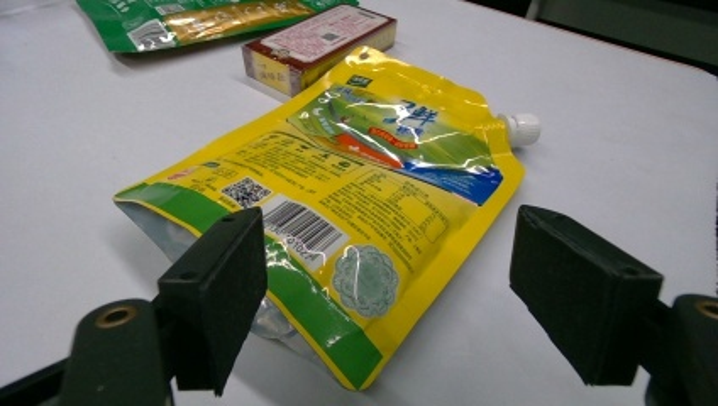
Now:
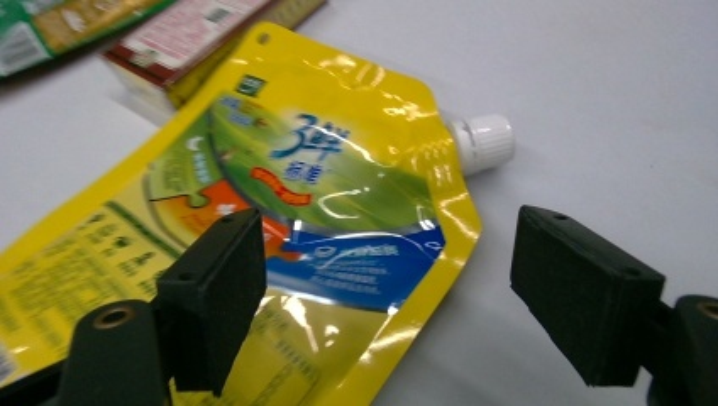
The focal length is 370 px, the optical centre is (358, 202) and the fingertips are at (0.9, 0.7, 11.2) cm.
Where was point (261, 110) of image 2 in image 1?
[372, 95]
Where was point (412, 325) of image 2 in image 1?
[491, 214]
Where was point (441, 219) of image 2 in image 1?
[498, 164]
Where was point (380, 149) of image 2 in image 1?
[459, 124]
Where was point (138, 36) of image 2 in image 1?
[270, 39]
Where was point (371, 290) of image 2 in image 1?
[466, 191]
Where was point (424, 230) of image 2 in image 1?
[488, 169]
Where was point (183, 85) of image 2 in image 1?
[310, 74]
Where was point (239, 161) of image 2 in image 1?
[358, 123]
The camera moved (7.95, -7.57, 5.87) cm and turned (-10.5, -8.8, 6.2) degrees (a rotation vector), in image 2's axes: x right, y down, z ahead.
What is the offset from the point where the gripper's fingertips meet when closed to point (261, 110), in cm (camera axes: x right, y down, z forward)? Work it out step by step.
In image 1: (372, 95)
Lens distortion: small
Without the rotation = (372, 95) rotated by (10.5, 8.8, -6.2) degrees = (416, 10)
Shift in x = 416 − 261 = 155 px
Pixels from centre = 416 − 358 = 58 px
Depth = (focal length × move right − pixels from centre × move ahead) ÷ shift = (370 × 7.95 − 58 × 5.87) ÷ 155 = (2941.5 − 340.46) ÷ 155 = 2601.04 ÷ 155 = 16.8 cm
Right of the camera = (x − centre x) × depth ÷ focal length = (261 − 358) × 16.8 ÷ 370 = -4.4 cm
Down from the camera = (y − centre y) × depth ÷ focal length = (110 − 202) × 16.8 ÷ 370 = -4.2 cm
Offset = (right, down, depth) − fingertips = (-4.4, -4.2, 16.8) − (0.9, 0.7, 11.2) = (-5.3, -4.9, 5.6) cm
Would the fingertips close on that exact spot? no
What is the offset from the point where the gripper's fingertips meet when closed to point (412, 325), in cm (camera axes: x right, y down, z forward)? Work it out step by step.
In image 1: (491, 214)
Lens distortion: small
Without the rotation = (491, 214) rotated by (10.5, 8.8, -6.2) degrees = (559, 125)
Shift in y = 125 − 325 = -200 px
Pixels from centre = 125 − 202 = -77 px
Depth = (focal length × move down − pixels from centre × move ahead) ÷ shift = (370 × (-7.57) − (-77) × 5.87) ÷ (-200) = (-2800.9 − (-451.99)) ÷ (-200) = -2348.91 ÷ (-200) = 11.7 cm
Right of the camera = (x − centre x) × depth ÷ focal length = (412 − 358) × 11.7 ÷ 370 = 1.7 cm
Down from the camera = (y − centre y) × depth ÷ focal length = (325 − 202) × 11.7 ÷ 370 = 3.9 cm
Offset = (right, down, depth) − fingertips = (1.7, 3.9, 11.7) − (0.9, 0.7, 11.2) = (0.8, 3.2, 0.5) cm
Would the fingertips close on that exact spot? no
